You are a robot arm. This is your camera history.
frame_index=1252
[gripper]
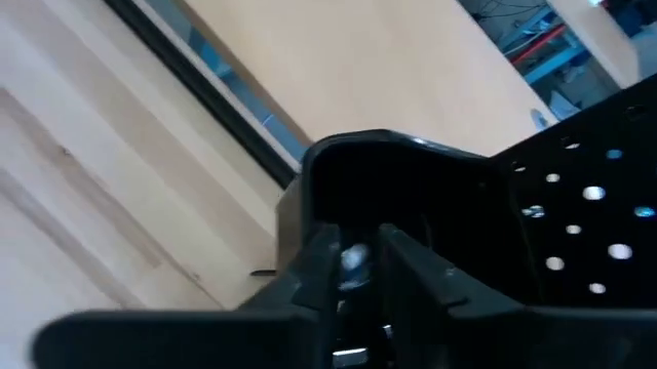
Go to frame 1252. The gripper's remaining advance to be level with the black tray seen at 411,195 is 2.1 inches.
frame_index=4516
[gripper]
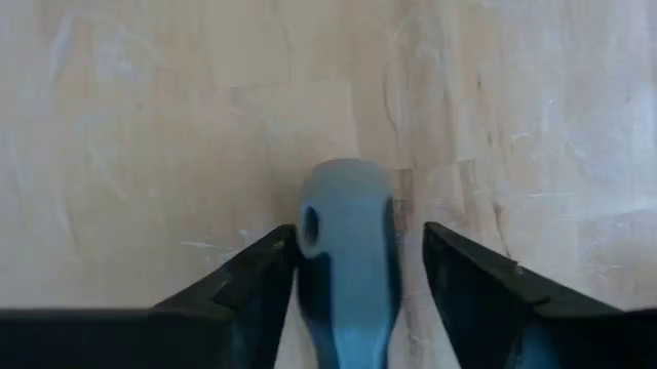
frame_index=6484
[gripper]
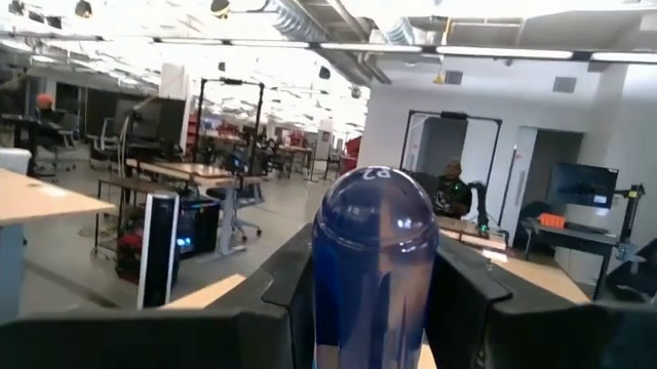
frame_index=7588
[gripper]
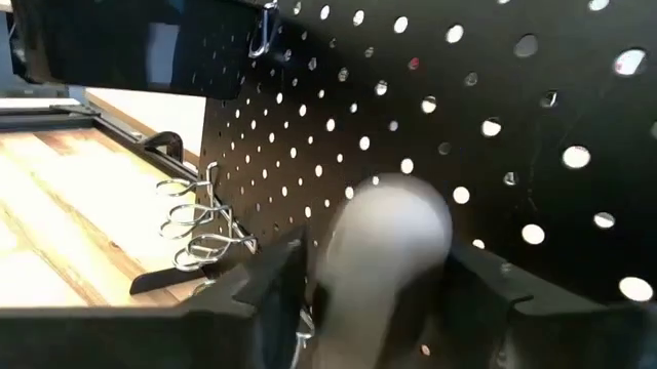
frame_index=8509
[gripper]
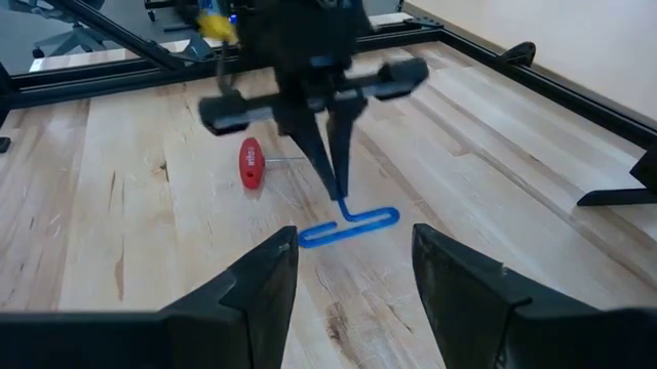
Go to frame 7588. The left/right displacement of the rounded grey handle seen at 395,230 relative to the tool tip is 0.2 inches to the right.
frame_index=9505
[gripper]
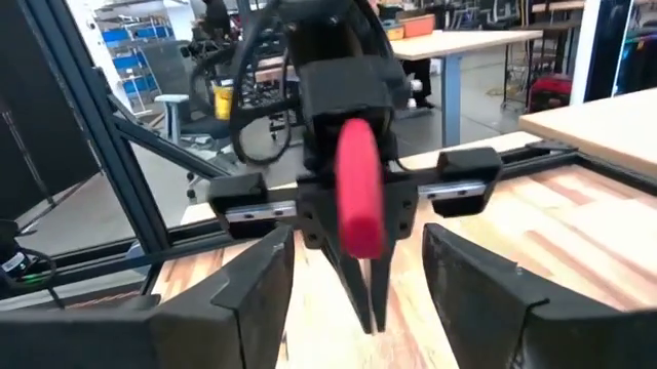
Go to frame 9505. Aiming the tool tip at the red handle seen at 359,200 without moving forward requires 0.0 inches to the right and 0.4 inches up.
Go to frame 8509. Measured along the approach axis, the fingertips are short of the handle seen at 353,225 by 7.1 inches.
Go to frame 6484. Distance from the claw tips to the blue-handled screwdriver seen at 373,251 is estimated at 1.4 inches.
